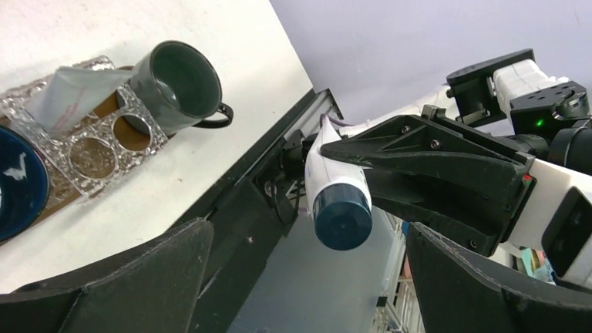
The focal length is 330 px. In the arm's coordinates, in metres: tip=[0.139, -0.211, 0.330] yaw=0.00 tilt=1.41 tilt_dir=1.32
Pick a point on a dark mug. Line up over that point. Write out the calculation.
Dark mug: at (179, 80)
Going straight down, the gripper lands at: (37, 276)
Offset right in the image: about 0.060 m
Offset up in the image: about 0.244 m
Image right, in the arm's axes = (cos(yaw), sin(yaw)) = (cos(0.00), sin(0.00)) = (1.000, 0.000)
Image up, in the arm's axes = (-sin(yaw), cos(yaw)) = (0.000, 1.000)
Move = offset right * image right + offset up * image up = 0.060 * (1.000, 0.000) + 0.244 * (0.000, 1.000) = (0.060, 0.244) m
Goal = tip + move = (0.139, -0.211) + (0.060, 0.244) = (0.199, 0.033) m
Distance to move = sqrt(0.060^2 + 0.244^2) = 0.251 m
Already lined up (within 0.02 m)? 0.251 >= 0.02, so no
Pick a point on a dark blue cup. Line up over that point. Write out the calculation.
Dark blue cup: at (14, 185)
Going straight down, the gripper lands at: (37, 276)
Offset right in the image: about -0.054 m
Offset up in the image: about 0.059 m
Image right, in the arm's axes = (cos(yaw), sin(yaw)) = (cos(0.00), sin(0.00)) = (1.000, 0.000)
Image up, in the arm's axes = (-sin(yaw), cos(yaw)) = (0.000, 1.000)
Move = offset right * image right + offset up * image up = -0.054 * (1.000, 0.000) + 0.059 * (0.000, 1.000) = (-0.054, 0.059) m
Goal = tip + move = (0.139, -0.211) + (-0.054, 0.059) = (0.085, -0.152) m
Distance to move = sqrt((-0.054)^2 + 0.059^2) = 0.080 m
Already lined up (within 0.02 m)? 0.080 >= 0.02, so no
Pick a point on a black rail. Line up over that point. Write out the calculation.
Black rail: at (248, 201)
Going straight down, the gripper lands at: (37, 276)
Offset right in the image: about 0.255 m
Offset up in the image: about 0.153 m
Image right, in the arm's axes = (cos(yaw), sin(yaw)) = (cos(0.00), sin(0.00)) = (1.000, 0.000)
Image up, in the arm's axes = (-sin(yaw), cos(yaw)) = (0.000, 1.000)
Move = offset right * image right + offset up * image up = 0.255 * (1.000, 0.000) + 0.153 * (0.000, 1.000) = (0.255, 0.153) m
Goal = tip + move = (0.139, -0.211) + (0.255, 0.153) = (0.394, -0.058) m
Distance to move = sqrt(0.255^2 + 0.153^2) = 0.297 m
Already lined up (within 0.02 m)? 0.297 >= 0.02, so no
